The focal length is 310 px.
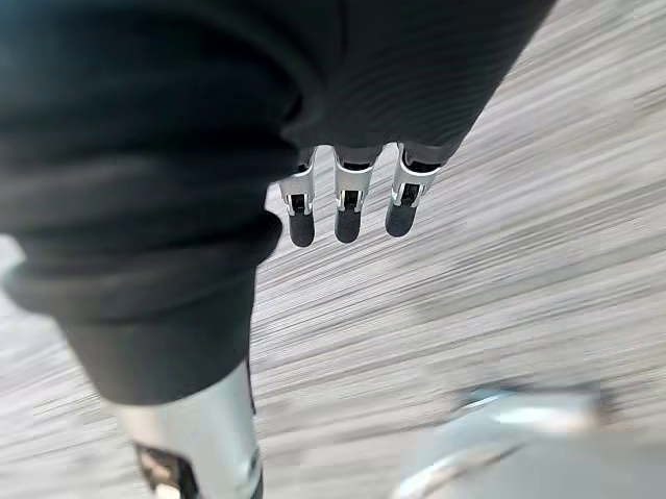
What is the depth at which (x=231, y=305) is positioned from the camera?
0.202 ft

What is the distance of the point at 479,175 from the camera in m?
0.540

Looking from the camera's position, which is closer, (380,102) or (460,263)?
(380,102)

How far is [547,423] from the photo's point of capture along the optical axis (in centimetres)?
44.2

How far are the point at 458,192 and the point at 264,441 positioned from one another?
1.944ft

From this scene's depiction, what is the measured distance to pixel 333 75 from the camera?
63mm

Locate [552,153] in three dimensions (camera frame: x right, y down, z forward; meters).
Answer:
(0.343, -0.149, 0.509)

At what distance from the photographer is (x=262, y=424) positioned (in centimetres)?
61.6

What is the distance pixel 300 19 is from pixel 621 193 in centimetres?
59.8

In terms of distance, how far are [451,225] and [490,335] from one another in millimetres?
186

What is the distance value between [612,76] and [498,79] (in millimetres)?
608

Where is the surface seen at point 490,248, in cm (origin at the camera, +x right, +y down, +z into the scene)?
(25.2, -0.1, 51.5)

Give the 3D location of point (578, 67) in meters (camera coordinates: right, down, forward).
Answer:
(0.385, -0.285, 0.512)

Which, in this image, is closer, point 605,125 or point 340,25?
point 340,25

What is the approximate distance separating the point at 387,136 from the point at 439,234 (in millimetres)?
486

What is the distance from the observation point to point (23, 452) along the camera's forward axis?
0.883 m

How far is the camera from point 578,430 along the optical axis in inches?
16.82

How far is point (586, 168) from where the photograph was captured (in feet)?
1.609

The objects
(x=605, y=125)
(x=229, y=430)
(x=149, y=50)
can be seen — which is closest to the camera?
(x=149, y=50)

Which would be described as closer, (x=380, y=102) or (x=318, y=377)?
(x=380, y=102)

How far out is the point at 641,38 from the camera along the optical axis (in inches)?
19.11

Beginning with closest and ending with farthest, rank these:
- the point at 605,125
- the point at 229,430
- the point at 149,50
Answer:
the point at 149,50 < the point at 229,430 < the point at 605,125
